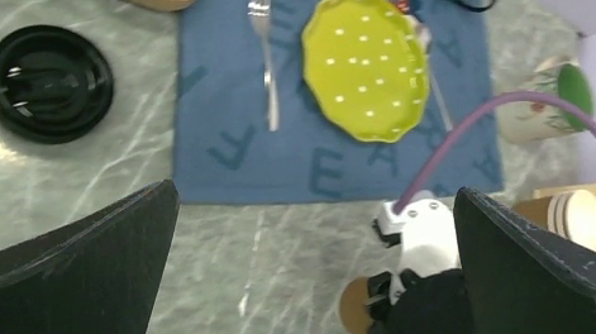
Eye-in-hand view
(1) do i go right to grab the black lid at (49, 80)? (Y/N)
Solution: N
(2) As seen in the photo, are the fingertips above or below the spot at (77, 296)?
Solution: In the photo, the fingertips are above the spot at (77, 296).
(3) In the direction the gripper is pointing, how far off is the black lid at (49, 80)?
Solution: 20.6 centimetres along the approach axis.
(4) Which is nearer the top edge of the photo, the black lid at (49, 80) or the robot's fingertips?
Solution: The black lid at (49, 80) is closer to the top edge than the robot's fingertips.
